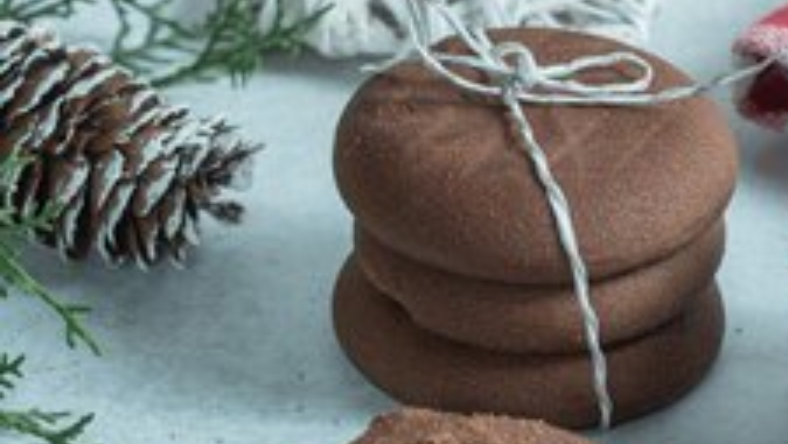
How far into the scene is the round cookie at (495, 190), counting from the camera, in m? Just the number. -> 0.86
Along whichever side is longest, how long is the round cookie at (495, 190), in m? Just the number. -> 0.06
